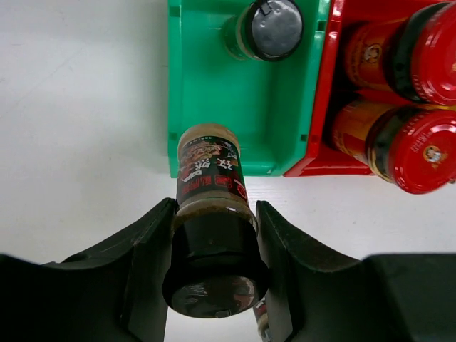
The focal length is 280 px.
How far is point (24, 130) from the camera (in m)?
0.273
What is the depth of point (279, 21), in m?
0.176
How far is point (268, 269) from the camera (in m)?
0.110
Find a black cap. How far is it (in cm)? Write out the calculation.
Pixel: (274, 21)
Edges: (245, 30), (303, 30)
Apparent span = 303 − 245 = 58 px
Actual span ≈ 3.8 cm
Depth = focal length × actual span ÷ apparent span = 280 × 3.8 ÷ 58 = 18.3 cm
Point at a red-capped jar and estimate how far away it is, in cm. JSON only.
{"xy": [406, 144], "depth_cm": 19.4}
